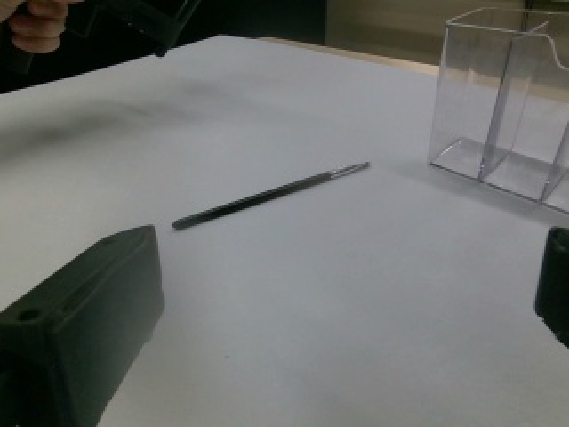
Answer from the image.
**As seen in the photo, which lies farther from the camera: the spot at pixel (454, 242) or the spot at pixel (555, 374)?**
the spot at pixel (454, 242)

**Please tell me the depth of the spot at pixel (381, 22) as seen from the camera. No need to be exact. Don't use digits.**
one thousand five hundred forty-eight millimetres

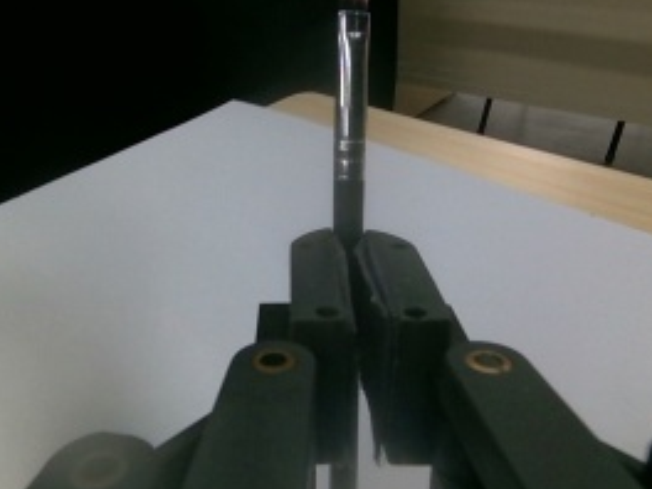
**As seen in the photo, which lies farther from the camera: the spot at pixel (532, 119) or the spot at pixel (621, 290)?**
the spot at pixel (532, 119)

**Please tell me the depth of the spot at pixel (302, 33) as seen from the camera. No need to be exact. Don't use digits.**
one thousand one hundred two millimetres

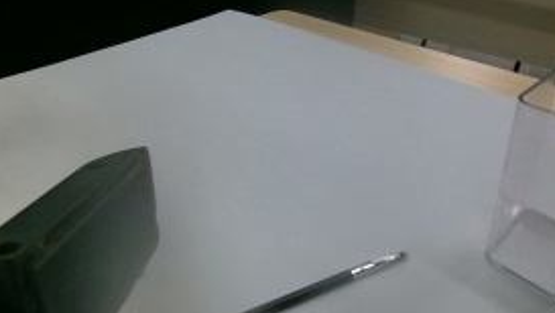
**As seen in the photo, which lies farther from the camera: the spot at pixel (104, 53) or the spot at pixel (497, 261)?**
the spot at pixel (104, 53)

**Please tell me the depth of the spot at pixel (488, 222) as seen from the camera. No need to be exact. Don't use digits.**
two hundred sixty millimetres

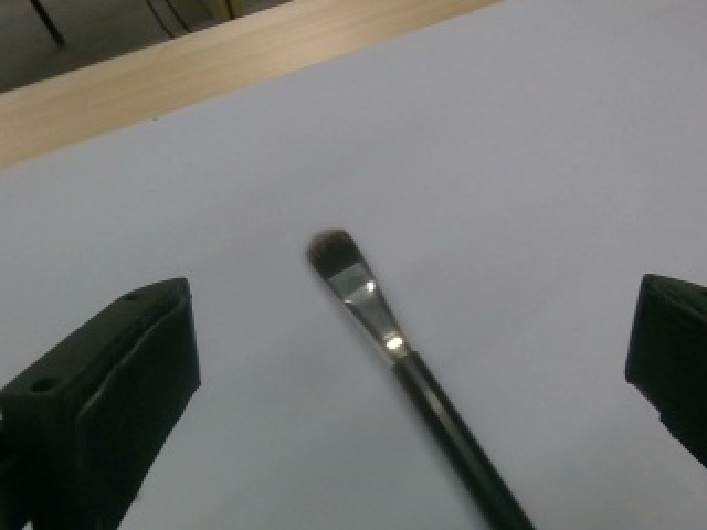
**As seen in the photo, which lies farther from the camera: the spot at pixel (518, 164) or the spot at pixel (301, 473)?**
the spot at pixel (518, 164)

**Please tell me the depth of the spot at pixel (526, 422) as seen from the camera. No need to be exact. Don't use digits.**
one hundred seventy-five millimetres

